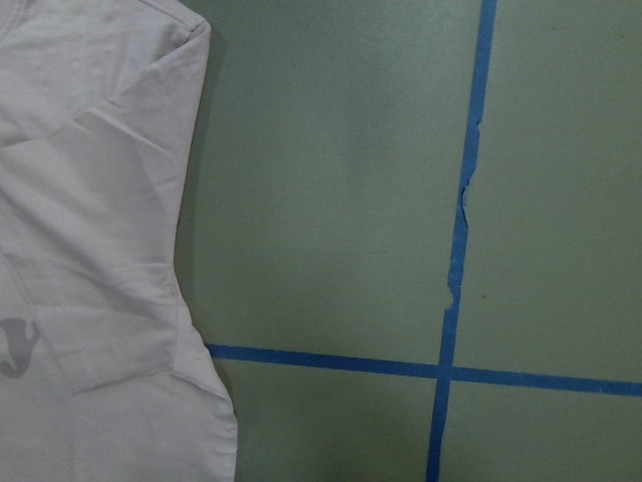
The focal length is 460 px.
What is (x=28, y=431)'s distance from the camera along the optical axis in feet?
1.097

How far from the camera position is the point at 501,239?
32.5cm

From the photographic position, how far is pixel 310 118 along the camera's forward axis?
0.322m

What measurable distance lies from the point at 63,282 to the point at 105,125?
0.115 meters

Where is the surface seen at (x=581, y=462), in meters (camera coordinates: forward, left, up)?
(0.333, -0.187, -0.161)

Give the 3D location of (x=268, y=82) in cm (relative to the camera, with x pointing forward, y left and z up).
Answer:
(32.1, 3.7, 10.8)

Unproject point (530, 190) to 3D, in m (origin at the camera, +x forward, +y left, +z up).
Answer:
(0.323, -0.145, 0.034)

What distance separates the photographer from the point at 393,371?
1.085 ft

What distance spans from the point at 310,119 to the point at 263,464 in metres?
0.249

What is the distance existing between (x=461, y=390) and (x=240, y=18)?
30.3cm

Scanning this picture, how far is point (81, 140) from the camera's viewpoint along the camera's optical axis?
32.3 centimetres

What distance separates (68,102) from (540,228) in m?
0.340

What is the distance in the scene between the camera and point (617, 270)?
0.325m

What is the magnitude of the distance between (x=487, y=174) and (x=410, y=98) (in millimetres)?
74

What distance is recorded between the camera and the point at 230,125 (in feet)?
1.061

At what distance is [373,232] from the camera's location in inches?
12.82

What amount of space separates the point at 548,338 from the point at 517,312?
2.9 cm

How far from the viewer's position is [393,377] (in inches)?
13.03
